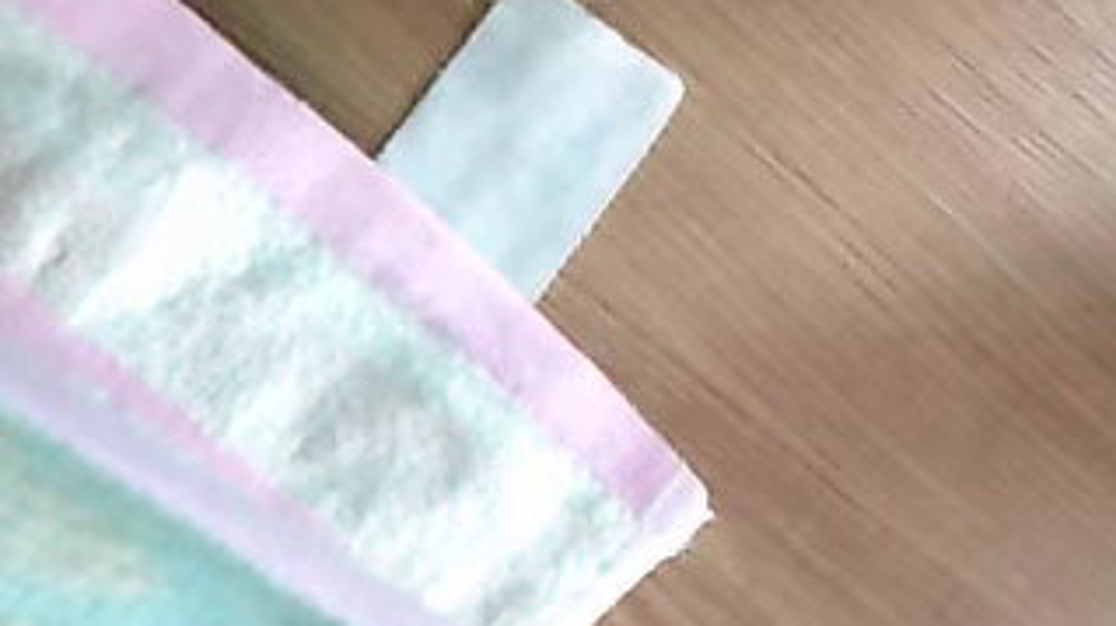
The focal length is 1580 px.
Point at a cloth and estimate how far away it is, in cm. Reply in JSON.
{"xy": [544, 110], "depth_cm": 22.0}
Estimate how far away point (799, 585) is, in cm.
21.5
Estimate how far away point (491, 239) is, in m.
0.22
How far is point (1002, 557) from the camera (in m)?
0.22
